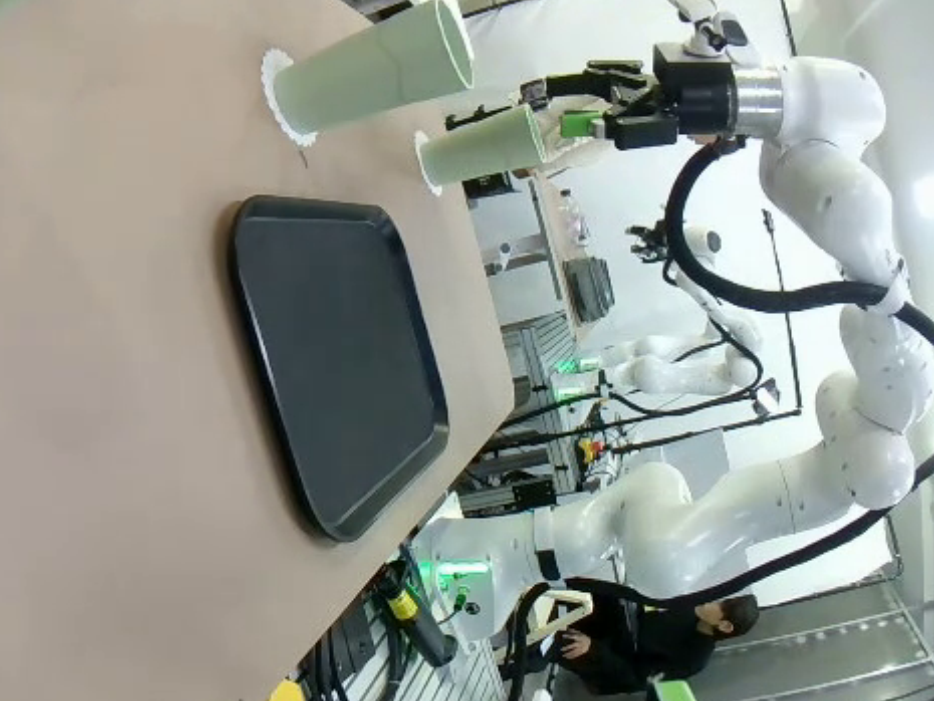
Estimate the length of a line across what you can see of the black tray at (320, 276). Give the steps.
Actual size ≈ 26.7 cm
Opposite edges: (299, 199), (384, 507)
Size in the image = √((384 − 299)² + (507 − 199)²) = 320 px
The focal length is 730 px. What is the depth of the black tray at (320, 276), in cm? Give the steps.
Depth = focal length × actual size ÷ size in the image = 730 × 26.7 ÷ 320 = 60.9 cm
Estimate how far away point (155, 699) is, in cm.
31.9
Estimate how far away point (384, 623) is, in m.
0.890
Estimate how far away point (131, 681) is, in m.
0.307
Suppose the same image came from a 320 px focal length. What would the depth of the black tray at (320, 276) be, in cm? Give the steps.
Depth = focal length × actual size ÷ size in the image = 320 × 26.7 ÷ 320 = 26.7 cm
